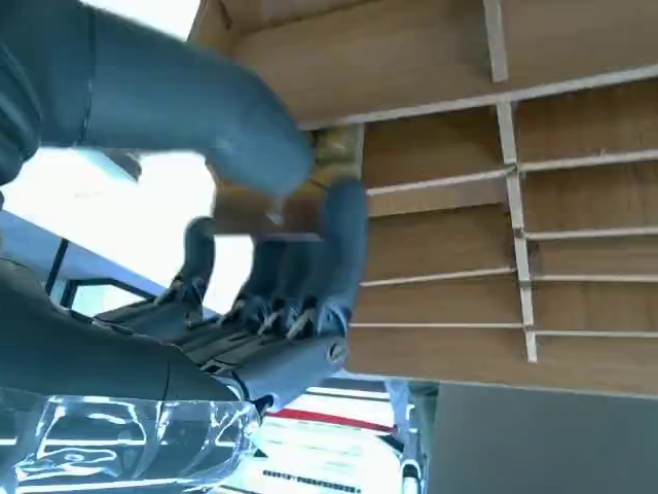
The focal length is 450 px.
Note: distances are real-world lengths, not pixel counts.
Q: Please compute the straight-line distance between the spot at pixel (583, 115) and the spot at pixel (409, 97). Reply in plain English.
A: roughly 5.4 cm
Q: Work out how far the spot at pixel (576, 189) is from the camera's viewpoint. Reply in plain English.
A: Roughly 16.0 cm from the viewpoint.
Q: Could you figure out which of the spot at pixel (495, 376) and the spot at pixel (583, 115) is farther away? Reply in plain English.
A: It would be the spot at pixel (495, 376).
